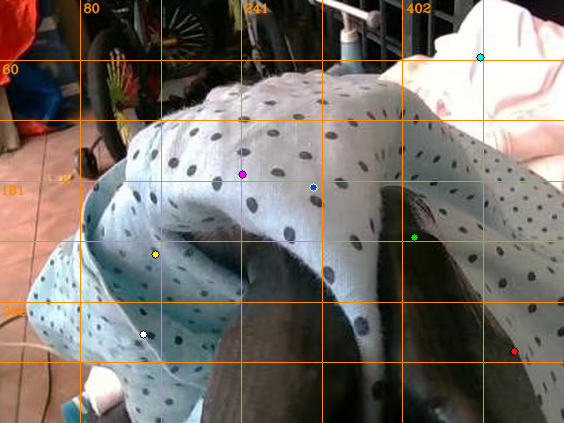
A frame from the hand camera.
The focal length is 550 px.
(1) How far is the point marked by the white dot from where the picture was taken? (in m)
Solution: 0.115
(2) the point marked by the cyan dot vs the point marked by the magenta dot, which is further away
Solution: point marked by the cyan dot
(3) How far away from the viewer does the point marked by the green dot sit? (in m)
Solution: 0.069
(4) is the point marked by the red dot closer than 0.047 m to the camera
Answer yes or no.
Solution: no
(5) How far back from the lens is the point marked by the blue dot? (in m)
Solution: 0.066
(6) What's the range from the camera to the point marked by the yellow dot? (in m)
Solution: 0.097
